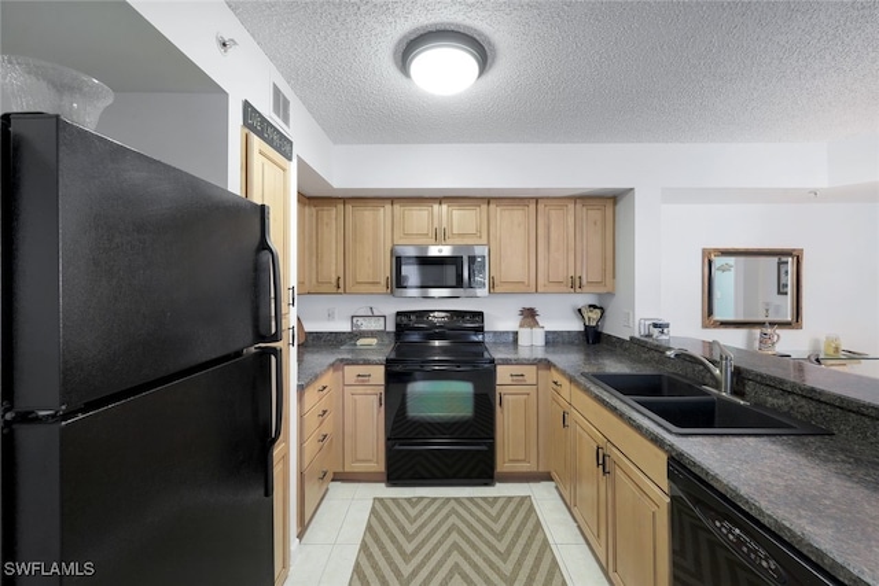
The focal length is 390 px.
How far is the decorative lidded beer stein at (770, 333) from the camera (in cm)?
332.4
